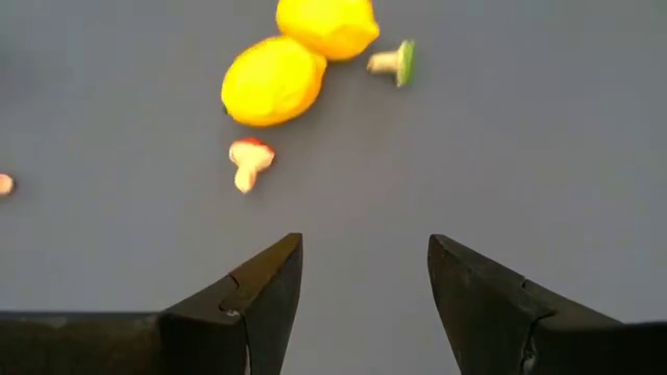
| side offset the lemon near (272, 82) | Left 5.0cm. |
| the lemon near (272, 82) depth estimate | 20.7cm. |
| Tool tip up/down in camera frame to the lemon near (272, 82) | Up. |
